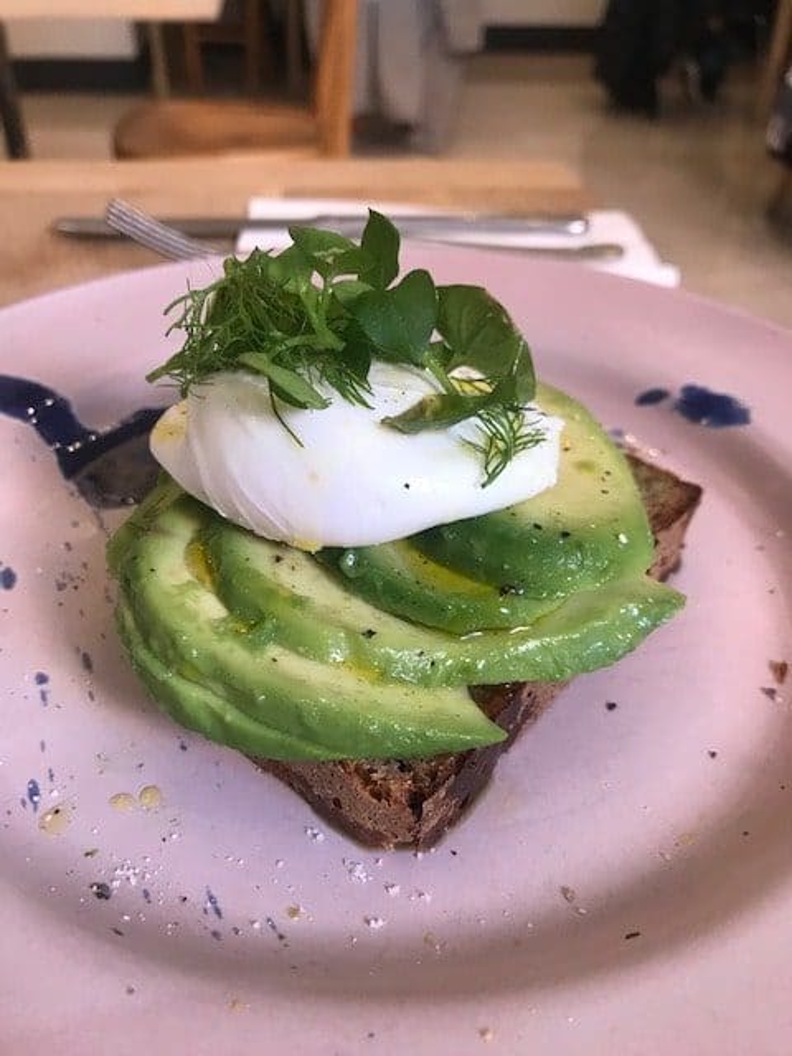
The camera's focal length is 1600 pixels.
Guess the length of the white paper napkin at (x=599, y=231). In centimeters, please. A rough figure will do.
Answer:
About 15 centimeters
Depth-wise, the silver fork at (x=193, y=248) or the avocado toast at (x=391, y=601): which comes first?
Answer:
The avocado toast
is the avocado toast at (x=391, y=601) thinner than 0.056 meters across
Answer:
No
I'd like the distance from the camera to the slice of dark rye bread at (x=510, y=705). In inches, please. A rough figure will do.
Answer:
About 15 inches
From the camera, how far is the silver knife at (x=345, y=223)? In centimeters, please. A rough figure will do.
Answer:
About 53 centimeters
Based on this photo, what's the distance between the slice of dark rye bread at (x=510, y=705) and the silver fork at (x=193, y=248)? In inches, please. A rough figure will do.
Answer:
About 8 inches
